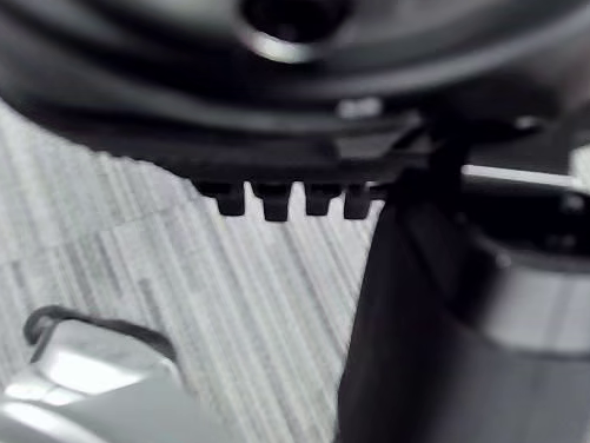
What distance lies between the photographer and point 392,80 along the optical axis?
1.69 inches

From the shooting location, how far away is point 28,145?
1.408 feet

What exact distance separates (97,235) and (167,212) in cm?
8.6

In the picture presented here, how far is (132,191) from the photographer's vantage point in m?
0.458

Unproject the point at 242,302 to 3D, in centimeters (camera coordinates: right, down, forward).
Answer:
(-7.4, 11.3, 47.6)

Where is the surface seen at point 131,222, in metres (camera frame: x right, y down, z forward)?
(-0.210, 0.003, 0.450)

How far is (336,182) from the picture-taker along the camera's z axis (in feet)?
0.255

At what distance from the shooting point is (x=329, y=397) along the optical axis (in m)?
0.490

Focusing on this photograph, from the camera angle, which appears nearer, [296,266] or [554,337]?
[554,337]

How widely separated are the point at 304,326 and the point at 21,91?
1.592ft

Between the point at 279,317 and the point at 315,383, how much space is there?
106mm

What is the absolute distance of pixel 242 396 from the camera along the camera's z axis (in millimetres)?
451

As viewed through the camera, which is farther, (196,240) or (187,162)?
(196,240)

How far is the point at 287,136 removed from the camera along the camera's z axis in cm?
5.0

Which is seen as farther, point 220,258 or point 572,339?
point 220,258

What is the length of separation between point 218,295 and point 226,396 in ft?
0.424

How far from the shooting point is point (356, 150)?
55 millimetres

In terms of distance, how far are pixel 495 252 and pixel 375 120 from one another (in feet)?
0.072

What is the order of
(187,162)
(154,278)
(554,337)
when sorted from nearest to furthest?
1. (554,337)
2. (187,162)
3. (154,278)

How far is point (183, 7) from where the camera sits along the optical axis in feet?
0.133

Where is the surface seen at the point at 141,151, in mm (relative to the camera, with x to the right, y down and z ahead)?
(-25, -11, 57)

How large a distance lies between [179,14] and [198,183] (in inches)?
2.27

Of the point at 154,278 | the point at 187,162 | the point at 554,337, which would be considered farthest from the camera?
the point at 154,278
